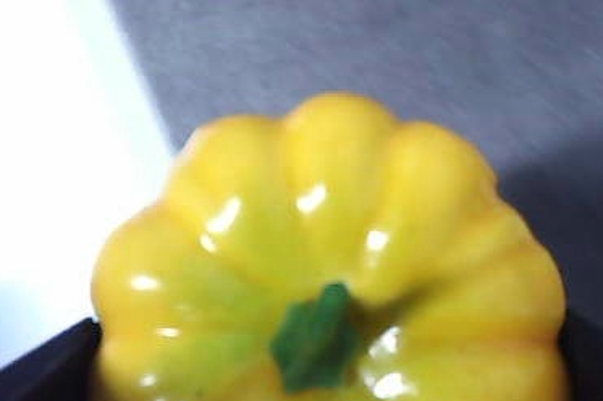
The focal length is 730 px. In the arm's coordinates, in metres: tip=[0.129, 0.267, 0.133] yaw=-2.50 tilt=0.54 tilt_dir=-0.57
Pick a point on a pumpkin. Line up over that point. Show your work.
Pumpkin: at (328, 320)
Spot straight below the gripper: (330, 339)
Gap right in the picture ≈ 0.005 m
Gap up in the picture ≈ 0.005 m
Picture right, in the arm's axes = (cos(yaw), sin(yaw)) = (cos(-2.50), sin(-2.50)) = (-0.801, -0.598)
Picture up, in the arm's axes = (-sin(yaw), cos(yaw)) = (0.598, -0.801)
Move = gap right * picture right + gap up * picture up = 0.005 * (-0.801, -0.598) + 0.005 * (0.598, -0.801) = (-0.001, -0.007) m
Goal = tip + move = (0.129, 0.267) + (-0.001, -0.007) = (0.128, 0.260) m
Distance to move = sqrt((-0.001)^2 + (-0.007)^2) = 0.007 m
Lined up before the move (within 0.02 m)? 0.007 < 0.02, so yes
